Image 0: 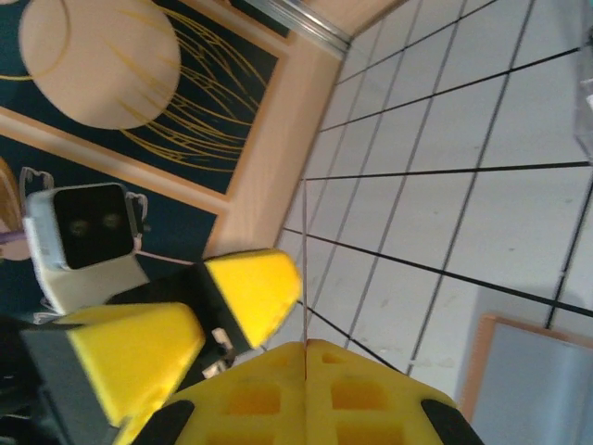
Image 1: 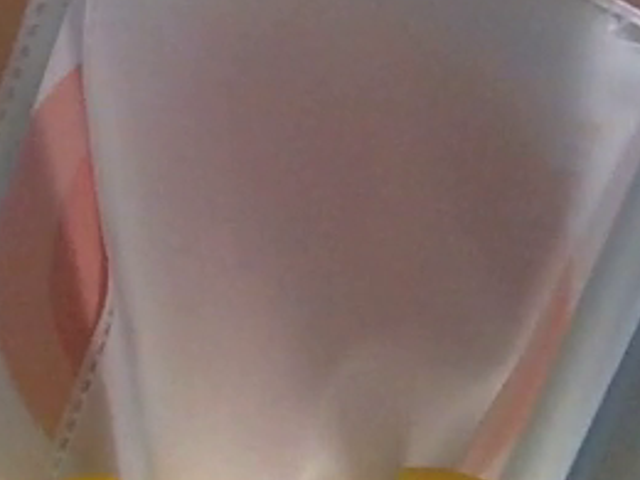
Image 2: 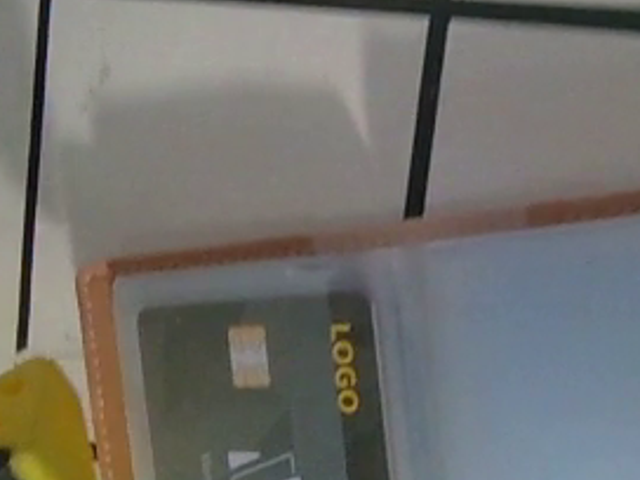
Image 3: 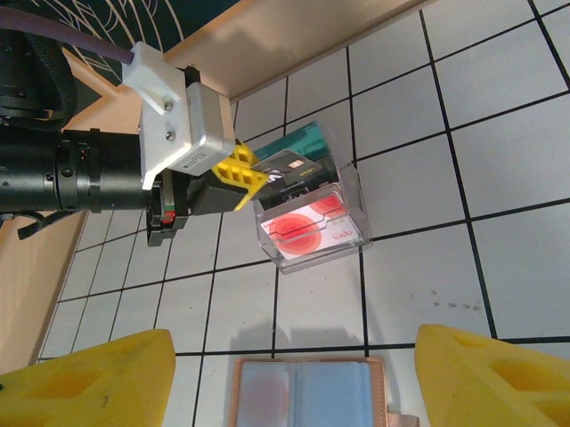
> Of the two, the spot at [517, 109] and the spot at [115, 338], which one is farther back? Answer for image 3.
spot at [115, 338]
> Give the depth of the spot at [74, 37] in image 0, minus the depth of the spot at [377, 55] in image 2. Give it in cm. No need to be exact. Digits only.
46
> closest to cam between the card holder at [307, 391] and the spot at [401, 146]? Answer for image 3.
card holder at [307, 391]
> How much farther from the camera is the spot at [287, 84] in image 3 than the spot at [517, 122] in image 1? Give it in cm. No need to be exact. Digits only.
44
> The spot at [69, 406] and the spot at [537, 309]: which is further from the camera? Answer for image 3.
spot at [537, 309]
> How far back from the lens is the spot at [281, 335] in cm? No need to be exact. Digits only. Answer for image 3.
36
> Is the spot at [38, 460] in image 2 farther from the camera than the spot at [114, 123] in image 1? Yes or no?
Yes.
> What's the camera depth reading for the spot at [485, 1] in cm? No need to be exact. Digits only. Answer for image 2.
15
